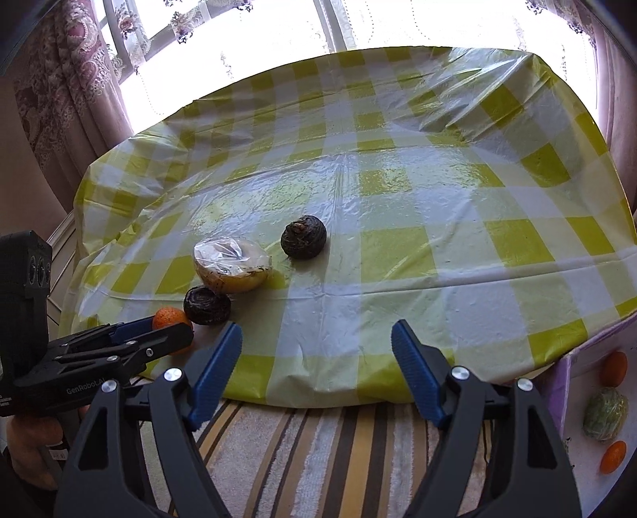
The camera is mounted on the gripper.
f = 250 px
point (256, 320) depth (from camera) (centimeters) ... 17.7
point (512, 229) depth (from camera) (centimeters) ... 16.5
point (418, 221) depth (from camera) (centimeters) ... 20.2
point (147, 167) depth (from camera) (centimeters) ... 46.2
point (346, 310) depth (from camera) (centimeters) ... 16.2
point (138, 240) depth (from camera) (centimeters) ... 34.4
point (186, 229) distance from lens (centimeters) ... 31.1
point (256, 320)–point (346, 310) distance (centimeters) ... 6.7
